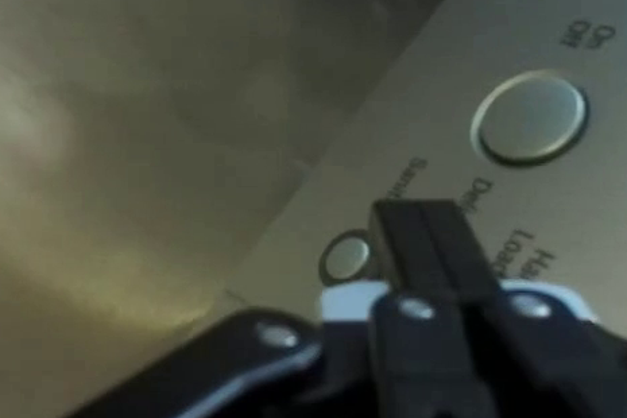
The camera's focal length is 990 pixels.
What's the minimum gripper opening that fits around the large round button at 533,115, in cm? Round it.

2 cm

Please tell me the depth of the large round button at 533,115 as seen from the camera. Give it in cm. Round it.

19 cm

